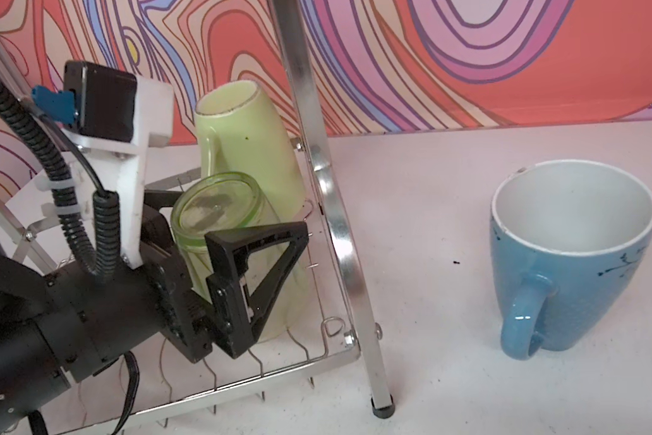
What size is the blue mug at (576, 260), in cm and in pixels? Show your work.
True size ~ 10.4 cm
Edges: (567, 160), (584, 333)
Size in the image = sqrt((584 - 567)**2 + (333 - 160)**2) = 174 px
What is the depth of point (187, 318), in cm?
22.7
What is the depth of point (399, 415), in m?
0.297
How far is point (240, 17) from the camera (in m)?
0.550
